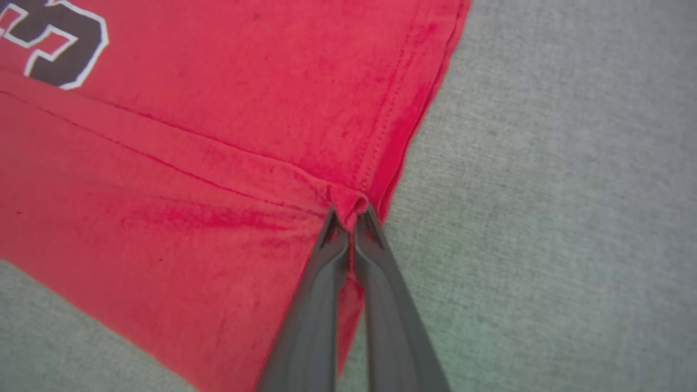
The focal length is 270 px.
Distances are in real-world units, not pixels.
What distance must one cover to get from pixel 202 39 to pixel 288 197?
0.268 feet

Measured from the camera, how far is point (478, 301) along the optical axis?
97mm

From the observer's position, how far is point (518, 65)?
0.11 m

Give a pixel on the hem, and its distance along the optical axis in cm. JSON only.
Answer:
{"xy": [391, 142], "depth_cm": 10.4}

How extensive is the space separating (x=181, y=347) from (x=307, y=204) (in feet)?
0.24

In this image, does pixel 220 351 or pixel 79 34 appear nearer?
pixel 220 351

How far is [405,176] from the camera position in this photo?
104 millimetres

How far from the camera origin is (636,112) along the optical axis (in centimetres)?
10.9

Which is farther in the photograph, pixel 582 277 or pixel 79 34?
pixel 79 34

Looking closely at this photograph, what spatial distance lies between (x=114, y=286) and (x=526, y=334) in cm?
15.9

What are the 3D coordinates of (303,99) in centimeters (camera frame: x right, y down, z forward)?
(-1.8, -3.9, 10.9)

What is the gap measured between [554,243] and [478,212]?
3.1cm

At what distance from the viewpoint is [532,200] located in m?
0.10

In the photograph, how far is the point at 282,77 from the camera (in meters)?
0.11

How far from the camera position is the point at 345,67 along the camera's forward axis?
0.11 meters

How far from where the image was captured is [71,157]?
0.357 ft

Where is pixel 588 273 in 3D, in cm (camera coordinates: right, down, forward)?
(9.2, 3.1, 9.8)
